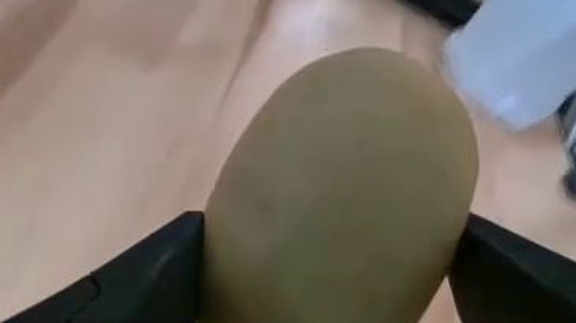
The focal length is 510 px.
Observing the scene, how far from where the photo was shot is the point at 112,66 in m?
0.32

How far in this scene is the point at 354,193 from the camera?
0.08 metres

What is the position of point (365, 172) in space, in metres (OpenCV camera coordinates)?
(0.013, 0.002, 0.084)

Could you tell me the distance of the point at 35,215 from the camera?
0.803 ft

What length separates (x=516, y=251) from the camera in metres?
0.08

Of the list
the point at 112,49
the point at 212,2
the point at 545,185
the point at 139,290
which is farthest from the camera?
the point at 545,185

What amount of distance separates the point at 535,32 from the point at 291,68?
20.8 cm

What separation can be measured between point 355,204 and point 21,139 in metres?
0.24

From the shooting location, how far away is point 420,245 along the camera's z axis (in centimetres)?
8.6

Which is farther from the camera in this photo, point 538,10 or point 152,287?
point 538,10

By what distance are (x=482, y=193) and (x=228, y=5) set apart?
0.834 ft

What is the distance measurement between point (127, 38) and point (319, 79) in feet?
0.94

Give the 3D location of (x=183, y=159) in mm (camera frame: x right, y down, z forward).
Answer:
(-62, -1, 302)

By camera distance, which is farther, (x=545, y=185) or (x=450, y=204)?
(x=545, y=185)

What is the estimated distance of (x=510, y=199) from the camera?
41.8 centimetres

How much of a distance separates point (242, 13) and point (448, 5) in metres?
0.26

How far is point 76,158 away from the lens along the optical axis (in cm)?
27.2

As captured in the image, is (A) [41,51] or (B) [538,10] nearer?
(A) [41,51]

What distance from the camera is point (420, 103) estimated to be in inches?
3.43

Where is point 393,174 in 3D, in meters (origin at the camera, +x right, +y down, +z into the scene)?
(0.017, 0.002, 0.084)

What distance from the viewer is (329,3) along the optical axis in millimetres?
485

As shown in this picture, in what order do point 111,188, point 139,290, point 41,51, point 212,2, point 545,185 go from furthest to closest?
point 545,185, point 212,2, point 41,51, point 111,188, point 139,290

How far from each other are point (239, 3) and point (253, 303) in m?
0.37
